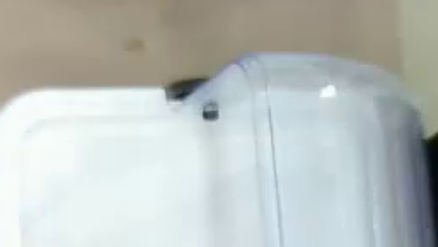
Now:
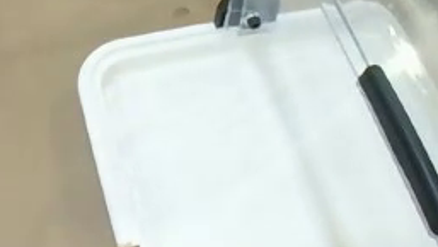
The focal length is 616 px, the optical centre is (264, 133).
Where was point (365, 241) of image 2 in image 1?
out of view
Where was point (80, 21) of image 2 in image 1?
[13, 32]
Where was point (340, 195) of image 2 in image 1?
out of view
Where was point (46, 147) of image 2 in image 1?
out of view
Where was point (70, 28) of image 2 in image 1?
[0, 39]
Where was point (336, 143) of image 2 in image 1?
out of view
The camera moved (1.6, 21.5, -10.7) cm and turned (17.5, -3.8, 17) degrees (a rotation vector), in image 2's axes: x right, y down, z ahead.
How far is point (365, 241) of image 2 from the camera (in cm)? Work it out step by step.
Same point in image 1: out of view, so can't triangulate
Depth by eye ≈ 47.8 cm
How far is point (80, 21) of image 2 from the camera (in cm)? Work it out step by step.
Same point in image 1: (13, 32)
Lens distortion: too large to triangulate
Depth by eye ≈ 54.5 cm
